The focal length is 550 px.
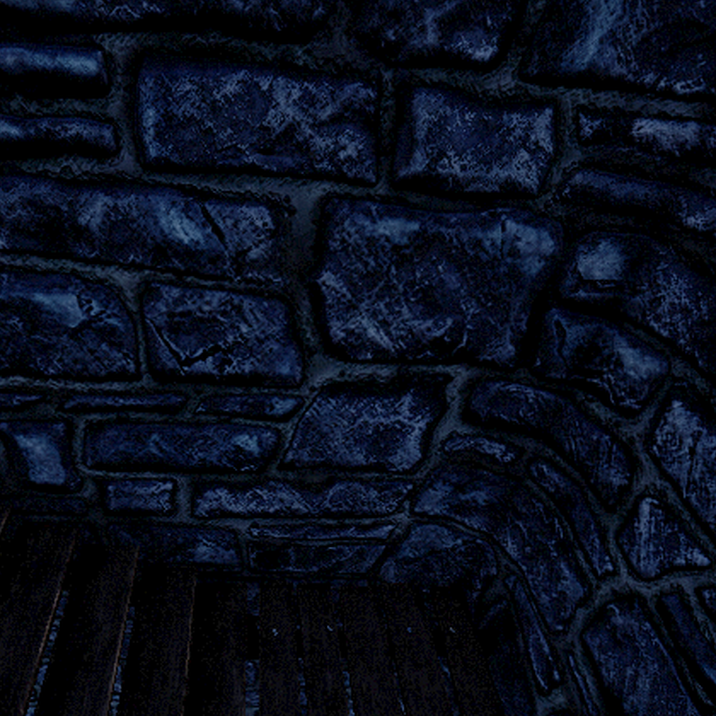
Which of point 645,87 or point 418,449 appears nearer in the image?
point 645,87

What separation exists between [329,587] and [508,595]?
117cm

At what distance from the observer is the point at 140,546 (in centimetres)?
339

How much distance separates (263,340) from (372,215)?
768 millimetres

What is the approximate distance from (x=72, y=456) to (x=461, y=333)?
2.19m

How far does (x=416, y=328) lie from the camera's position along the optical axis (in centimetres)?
271

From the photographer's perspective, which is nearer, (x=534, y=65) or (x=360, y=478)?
(x=534, y=65)

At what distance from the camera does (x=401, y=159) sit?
2.24 meters

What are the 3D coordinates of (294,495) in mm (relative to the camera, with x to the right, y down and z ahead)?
(-406, 857, 3300)

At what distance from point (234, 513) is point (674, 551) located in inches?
90.7

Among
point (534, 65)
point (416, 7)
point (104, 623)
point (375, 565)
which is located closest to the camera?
point (416, 7)

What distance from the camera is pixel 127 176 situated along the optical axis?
82.3 inches

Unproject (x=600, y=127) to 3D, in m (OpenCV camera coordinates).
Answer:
(0.92, -0.88, 2.30)

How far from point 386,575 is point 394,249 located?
8.39 feet

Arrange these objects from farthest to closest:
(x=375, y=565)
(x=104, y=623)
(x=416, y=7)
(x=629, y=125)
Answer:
(x=375, y=565), (x=104, y=623), (x=629, y=125), (x=416, y=7)

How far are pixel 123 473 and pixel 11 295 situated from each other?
46.9 inches

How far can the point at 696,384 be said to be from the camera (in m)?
2.33

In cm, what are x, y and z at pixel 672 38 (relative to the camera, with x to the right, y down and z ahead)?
(108, -110, 214)

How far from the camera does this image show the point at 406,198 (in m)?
2.33

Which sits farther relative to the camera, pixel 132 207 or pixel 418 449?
pixel 418 449

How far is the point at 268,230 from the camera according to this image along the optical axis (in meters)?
2.31

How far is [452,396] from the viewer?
301 centimetres

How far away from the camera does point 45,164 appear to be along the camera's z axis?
2.01 meters
